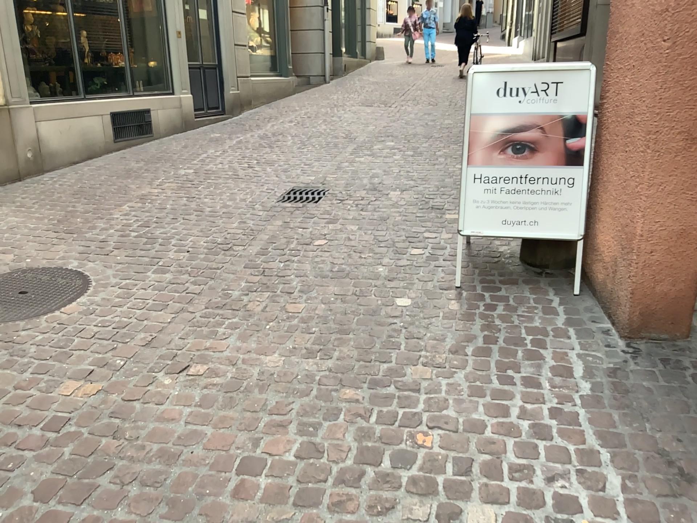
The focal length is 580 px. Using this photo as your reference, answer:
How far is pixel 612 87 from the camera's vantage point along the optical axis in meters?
2.71

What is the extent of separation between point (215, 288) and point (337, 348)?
101cm

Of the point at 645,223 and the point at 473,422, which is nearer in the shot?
the point at 473,422

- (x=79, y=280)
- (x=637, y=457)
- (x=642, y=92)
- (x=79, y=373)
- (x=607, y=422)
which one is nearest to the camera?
(x=637, y=457)

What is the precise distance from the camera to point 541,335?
2646 mm

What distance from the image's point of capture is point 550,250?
3352mm

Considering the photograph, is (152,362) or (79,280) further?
(79,280)

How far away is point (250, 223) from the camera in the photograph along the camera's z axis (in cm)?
434

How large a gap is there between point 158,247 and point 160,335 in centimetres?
122

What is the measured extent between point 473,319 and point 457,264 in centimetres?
68

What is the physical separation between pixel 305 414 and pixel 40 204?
11.9 ft

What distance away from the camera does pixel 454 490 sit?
182cm

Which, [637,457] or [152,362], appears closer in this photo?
[637,457]

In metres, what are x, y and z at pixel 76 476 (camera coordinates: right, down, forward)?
(-0.91, 0.73, 1.99)

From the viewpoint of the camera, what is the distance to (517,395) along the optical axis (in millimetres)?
2250

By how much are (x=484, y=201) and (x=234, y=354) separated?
1517 millimetres

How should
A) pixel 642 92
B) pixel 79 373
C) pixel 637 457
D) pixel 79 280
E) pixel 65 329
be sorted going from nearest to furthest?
pixel 637 457, pixel 642 92, pixel 79 373, pixel 65 329, pixel 79 280

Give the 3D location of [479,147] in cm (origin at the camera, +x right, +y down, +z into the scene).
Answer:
(72, -60, 307)

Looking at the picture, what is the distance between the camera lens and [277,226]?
4.27 meters

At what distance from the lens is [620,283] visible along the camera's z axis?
103 inches

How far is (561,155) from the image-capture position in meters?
2.95

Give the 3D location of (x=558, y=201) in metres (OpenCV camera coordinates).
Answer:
(1.10, -0.31, 2.98)

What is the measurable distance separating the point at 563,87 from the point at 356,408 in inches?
75.6
